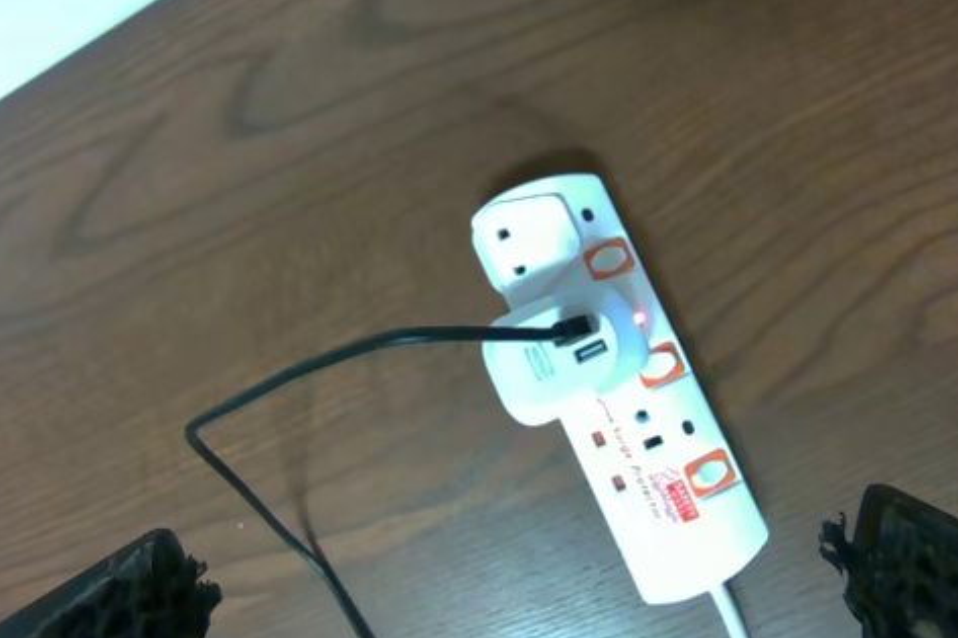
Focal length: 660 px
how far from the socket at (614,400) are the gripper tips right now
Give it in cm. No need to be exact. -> 22 centimetres
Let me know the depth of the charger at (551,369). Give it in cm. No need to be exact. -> 28 centimetres
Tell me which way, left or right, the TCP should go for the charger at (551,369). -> right
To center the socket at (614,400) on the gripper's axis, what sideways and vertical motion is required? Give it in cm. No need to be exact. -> right by 5 centimetres, down by 9 centimetres
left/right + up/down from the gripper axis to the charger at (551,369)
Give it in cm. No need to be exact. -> right by 2 centimetres, down by 6 centimetres
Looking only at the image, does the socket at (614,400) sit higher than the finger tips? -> yes
